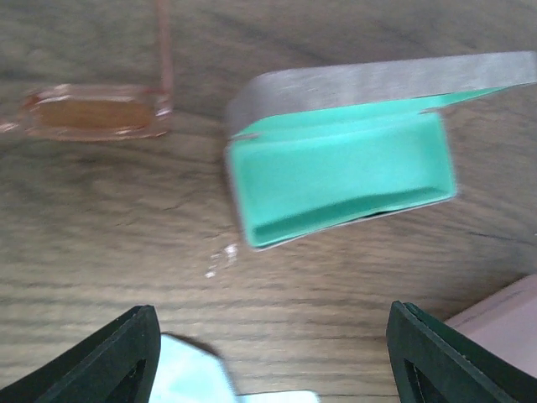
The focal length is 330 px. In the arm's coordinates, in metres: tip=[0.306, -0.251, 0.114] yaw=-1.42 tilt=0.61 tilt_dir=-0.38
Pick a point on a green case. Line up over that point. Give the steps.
Green case: pixel (336, 144)
Spot straight below the gripper: (214, 278)
Error right in the picture ~ 0.083 m
Error up in the picture ~ 0.086 m
Picture right, in the arm's axes = (cos(yaw), sin(yaw)) = (cos(-1.42), sin(-1.42)) = (0.150, -0.989)
Picture up, in the arm's axes = (-sin(yaw), cos(yaw)) = (0.989, 0.150)
Move = error right * picture right + error up * picture up = 0.083 * (0.150, -0.989) + 0.086 * (0.989, 0.150) = (0.098, -0.069) m
Target = tip + move = (0.306, -0.251) + (0.098, -0.069) = (0.404, -0.320) m
Length of the move = sqrt(0.098**2 + (-0.069)**2) = 0.120 m
Already lined up (within 0.02 m)? 0.120 >= 0.02, so no
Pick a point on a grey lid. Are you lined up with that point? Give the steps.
Grey lid: pixel (297, 90)
Spot straight below the gripper: (214, 278)
Error right in the picture ~ 0.017 m
Error up in the picture ~ 0.080 m
Picture right, in the arm's axes = (cos(yaw), sin(yaw)) = (cos(-1.42), sin(-1.42)) = (0.150, -0.989)
Picture up, in the arm's axes = (-sin(yaw), cos(yaw)) = (0.989, 0.150)
Move = error right * picture right + error up * picture up = 0.017 * (0.150, -0.989) + 0.080 * (0.989, 0.150) = (0.082, -0.005) m
Target = tip + move = (0.306, -0.251) + (0.082, -0.005) = (0.388, -0.256) m
Length of the move = sqrt(0.082**2 + (-0.005)**2) = 0.082 m
Lined up (within 0.02 m)? 0.082 >= 0.02, so no
